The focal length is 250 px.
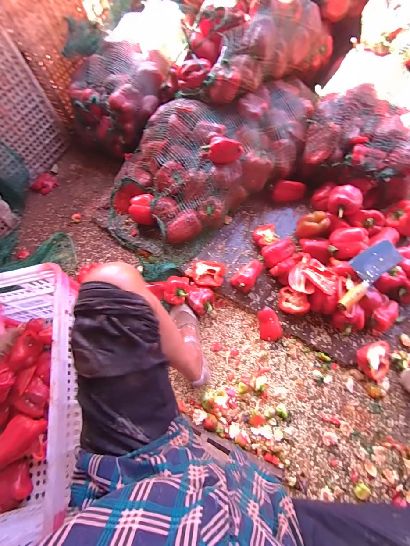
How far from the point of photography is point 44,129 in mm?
1067

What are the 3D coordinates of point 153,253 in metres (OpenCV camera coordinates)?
(-0.177, -0.067, 0.886)

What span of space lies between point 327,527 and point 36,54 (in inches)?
61.00

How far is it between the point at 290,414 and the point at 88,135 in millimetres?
1230

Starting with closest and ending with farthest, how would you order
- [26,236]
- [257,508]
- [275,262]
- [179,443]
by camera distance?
[257,508]
[179,443]
[275,262]
[26,236]

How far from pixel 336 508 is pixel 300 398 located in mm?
310

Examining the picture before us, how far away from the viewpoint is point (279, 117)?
0.86 meters

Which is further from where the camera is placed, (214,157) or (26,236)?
(26,236)

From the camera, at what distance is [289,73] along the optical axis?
0.93 metres

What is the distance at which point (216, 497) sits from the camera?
0.27 m

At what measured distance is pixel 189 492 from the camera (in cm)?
29.5

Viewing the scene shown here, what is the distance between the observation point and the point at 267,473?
44.6 centimetres

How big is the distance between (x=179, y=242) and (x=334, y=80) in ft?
2.54

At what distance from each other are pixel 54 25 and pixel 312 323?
140.8 cm

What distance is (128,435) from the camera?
384 millimetres

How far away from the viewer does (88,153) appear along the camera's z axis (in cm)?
108.9

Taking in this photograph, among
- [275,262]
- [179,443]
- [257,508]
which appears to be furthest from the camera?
[275,262]

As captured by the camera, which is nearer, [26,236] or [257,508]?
[257,508]

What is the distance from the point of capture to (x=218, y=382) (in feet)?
2.40

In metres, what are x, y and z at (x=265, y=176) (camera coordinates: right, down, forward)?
(0.204, -0.324, 0.849)

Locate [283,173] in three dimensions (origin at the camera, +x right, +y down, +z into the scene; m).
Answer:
(0.273, -0.342, 0.877)

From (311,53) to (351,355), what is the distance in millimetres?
1047

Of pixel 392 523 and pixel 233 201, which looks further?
pixel 233 201
